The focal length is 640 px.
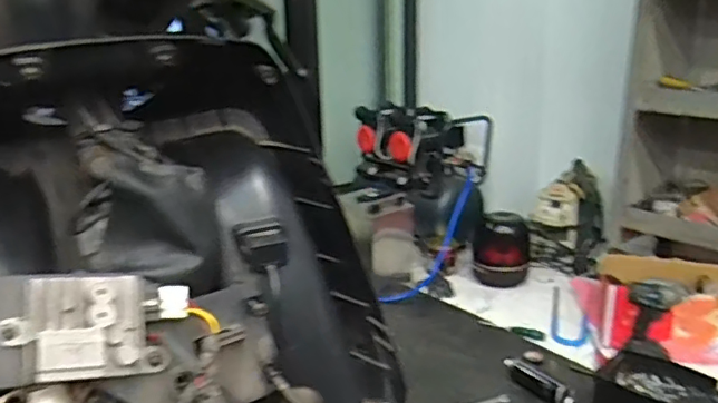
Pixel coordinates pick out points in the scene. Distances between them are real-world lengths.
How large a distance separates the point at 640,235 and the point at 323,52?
1.300 m

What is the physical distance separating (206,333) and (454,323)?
1.655m

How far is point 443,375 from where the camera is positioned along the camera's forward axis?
1652 millimetres

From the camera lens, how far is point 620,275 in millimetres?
1947

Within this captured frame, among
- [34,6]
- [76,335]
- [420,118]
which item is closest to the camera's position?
[76,335]

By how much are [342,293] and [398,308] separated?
140.3 cm

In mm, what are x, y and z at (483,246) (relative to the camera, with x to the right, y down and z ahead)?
(427, 157, 2233)

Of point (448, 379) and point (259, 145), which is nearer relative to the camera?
point (259, 145)

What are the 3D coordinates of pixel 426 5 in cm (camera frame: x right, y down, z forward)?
(27.2, -79.9, 265.1)

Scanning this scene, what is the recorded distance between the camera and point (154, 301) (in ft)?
1.244

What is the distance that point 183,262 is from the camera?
1.363 feet

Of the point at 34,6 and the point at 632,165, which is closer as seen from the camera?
the point at 34,6

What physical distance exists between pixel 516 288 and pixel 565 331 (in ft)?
0.751

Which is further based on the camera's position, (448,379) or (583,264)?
(583,264)

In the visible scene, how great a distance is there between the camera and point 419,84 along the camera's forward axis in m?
2.859

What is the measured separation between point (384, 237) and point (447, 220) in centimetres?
25.4

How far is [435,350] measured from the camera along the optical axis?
1.786 m

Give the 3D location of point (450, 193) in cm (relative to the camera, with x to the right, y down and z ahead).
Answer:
(33.3, -2.9, 235.4)

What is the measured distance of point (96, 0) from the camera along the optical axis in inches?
16.52

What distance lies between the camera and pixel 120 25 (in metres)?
0.442

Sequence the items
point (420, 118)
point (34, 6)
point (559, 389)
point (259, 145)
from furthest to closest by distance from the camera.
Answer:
1. point (420, 118)
2. point (559, 389)
3. point (259, 145)
4. point (34, 6)

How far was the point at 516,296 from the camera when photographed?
6.885 feet

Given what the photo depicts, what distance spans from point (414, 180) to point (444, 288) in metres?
0.421
